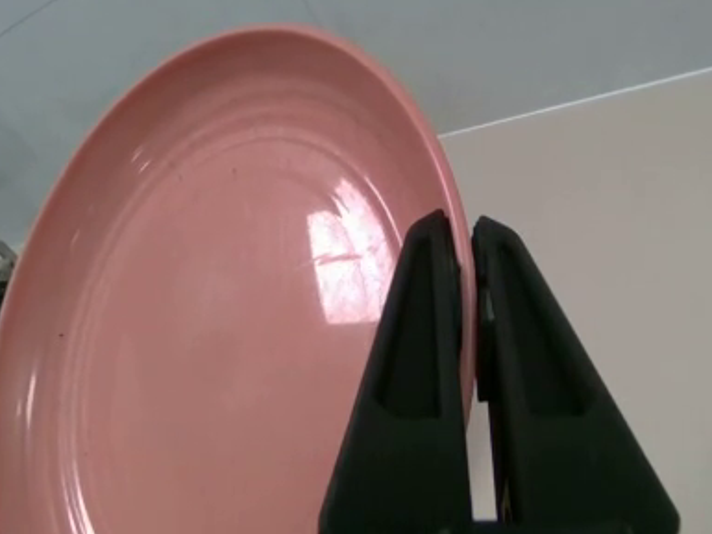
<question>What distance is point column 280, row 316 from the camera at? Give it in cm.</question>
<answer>~16.0 centimeters</answer>
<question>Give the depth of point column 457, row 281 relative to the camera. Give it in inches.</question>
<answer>~4.1 inches</answer>
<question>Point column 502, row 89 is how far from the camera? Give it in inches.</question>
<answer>~30.0 inches</answer>
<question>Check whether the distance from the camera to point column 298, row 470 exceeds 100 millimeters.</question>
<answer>yes</answer>
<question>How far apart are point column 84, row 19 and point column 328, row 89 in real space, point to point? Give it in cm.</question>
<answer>~88.4 centimeters</answer>
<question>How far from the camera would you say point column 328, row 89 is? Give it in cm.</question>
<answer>~15.4 centimeters</answer>
